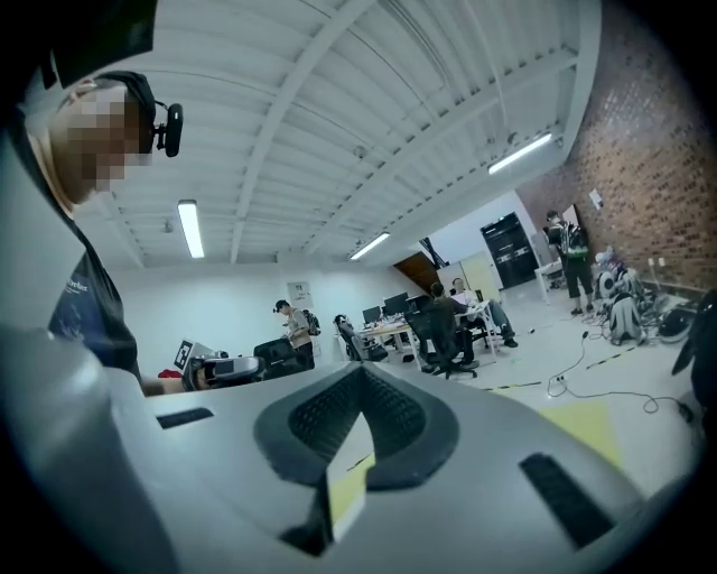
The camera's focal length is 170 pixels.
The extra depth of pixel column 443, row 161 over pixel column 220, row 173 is 0.82 metres.
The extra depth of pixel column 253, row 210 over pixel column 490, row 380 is 0.70 metres.
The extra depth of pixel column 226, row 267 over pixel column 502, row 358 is 1.07 metres.
